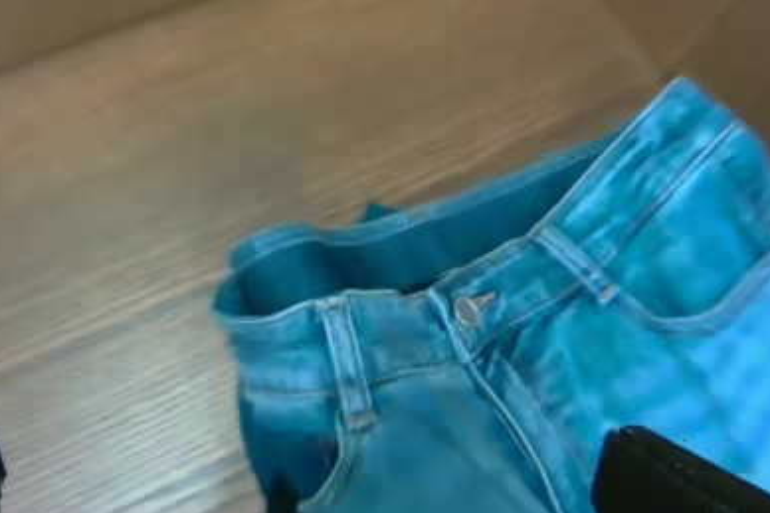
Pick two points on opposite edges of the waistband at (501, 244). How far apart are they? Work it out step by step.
Real size ≈ 24.2 cm
Endpoints: (232, 343), (764, 149)
Size in the image = √((764 - 232)² + (343 - 149)²) = 566 px
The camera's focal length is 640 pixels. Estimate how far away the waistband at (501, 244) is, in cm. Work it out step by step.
Depth = focal length · real size / size in the image = 640 · 24.2 / 566 = 27.4 cm
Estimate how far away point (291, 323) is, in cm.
24.7
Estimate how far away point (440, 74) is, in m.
0.394
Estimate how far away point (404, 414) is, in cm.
24.7
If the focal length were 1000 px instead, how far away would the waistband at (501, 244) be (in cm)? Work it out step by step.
Depth = focal length · real size / size in the image = 1000 · 24.2 / 566 = 42.8 cm
